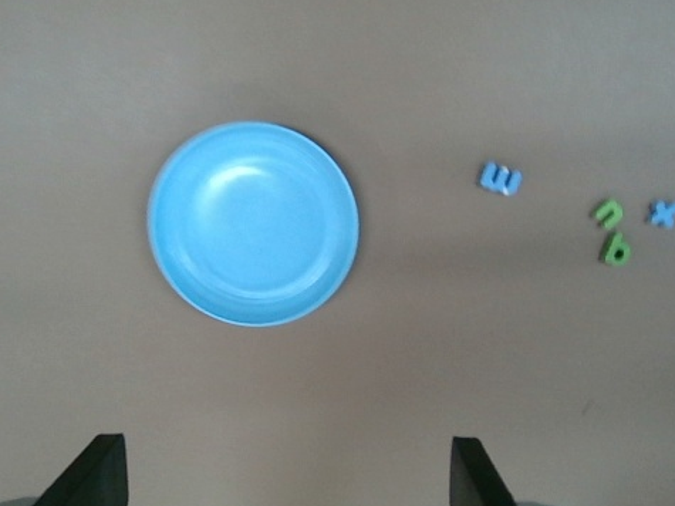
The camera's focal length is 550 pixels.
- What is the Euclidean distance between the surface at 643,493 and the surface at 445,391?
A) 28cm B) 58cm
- A) 28cm
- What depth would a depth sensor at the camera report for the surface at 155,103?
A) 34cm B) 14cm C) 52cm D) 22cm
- C) 52cm
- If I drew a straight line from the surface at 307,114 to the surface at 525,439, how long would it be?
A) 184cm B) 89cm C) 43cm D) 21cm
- C) 43cm
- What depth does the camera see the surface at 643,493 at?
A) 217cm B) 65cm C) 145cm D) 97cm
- B) 65cm
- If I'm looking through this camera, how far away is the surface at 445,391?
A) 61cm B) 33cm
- A) 61cm
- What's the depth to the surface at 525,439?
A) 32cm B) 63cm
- B) 63cm
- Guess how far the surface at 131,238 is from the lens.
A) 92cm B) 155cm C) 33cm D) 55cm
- D) 55cm
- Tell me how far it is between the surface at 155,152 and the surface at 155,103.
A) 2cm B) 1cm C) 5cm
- C) 5cm
